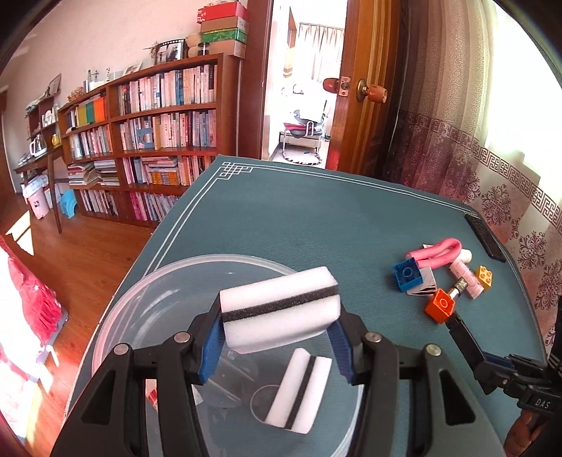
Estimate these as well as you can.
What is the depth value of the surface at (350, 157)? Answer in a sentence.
From the lens, the surface at (350, 157) is about 60 centimeters away.

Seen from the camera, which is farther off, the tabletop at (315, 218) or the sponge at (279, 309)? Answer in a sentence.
Of the tabletop at (315, 218) and the sponge at (279, 309), the one sitting further away is the tabletop.

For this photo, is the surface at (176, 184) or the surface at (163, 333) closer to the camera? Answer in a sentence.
Depth-wise, of the surface at (176, 184) and the surface at (163, 333), the nearer is the surface at (163, 333).

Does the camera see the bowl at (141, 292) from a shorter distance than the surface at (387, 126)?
Yep

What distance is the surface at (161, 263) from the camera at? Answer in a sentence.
The z-distance from the camera to the surface at (161, 263) is 25 centimeters.

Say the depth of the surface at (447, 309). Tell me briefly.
The surface at (447, 309) is at a depth of 19 centimeters.

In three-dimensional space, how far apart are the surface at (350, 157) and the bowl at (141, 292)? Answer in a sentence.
In the real scene, the surface at (350, 157) and the bowl at (141, 292) are separated by 63 centimeters, point to point.

